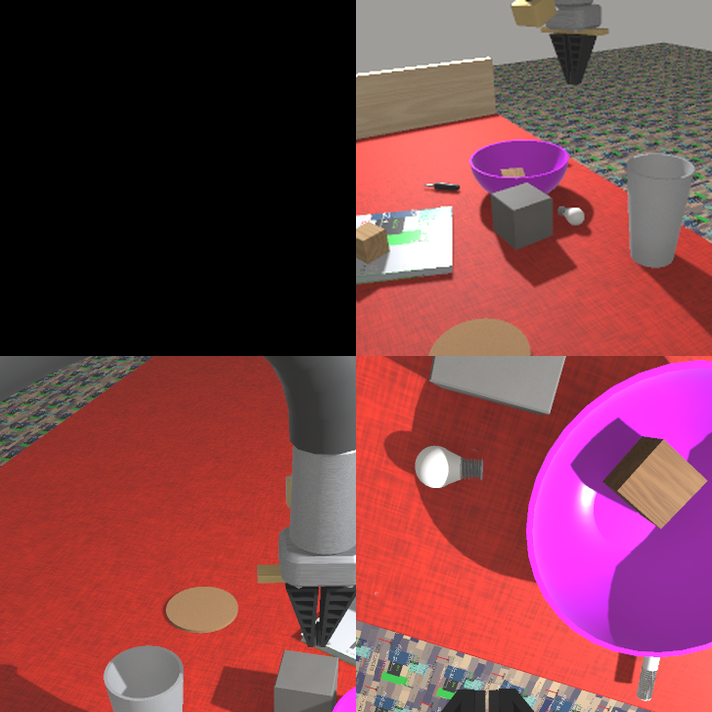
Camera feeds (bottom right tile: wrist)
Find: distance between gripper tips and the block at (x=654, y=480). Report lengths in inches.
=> 6.2
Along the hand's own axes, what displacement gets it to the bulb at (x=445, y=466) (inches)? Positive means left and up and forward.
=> [0.8, 1.4, 5.9]
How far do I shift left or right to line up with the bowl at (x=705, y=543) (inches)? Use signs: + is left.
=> -5.1
